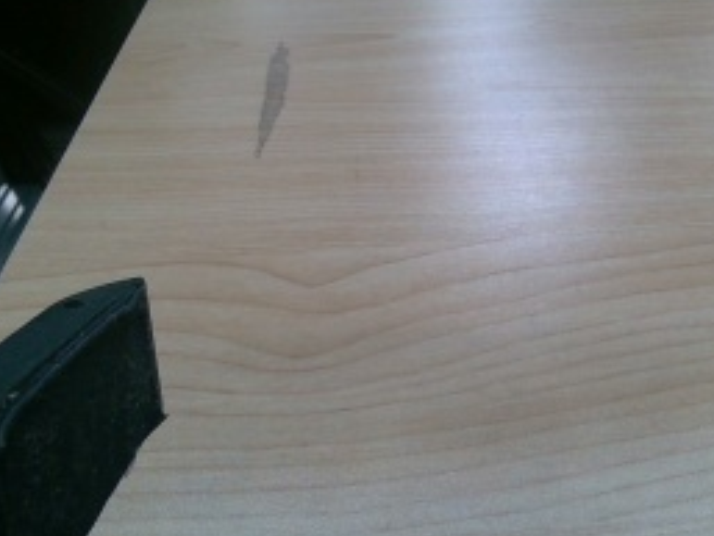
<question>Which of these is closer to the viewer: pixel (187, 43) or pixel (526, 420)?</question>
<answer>Pixel (526, 420)</answer>
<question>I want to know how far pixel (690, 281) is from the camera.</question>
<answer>0.183 metres</answer>
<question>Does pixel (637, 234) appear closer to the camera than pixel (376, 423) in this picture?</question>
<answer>No</answer>
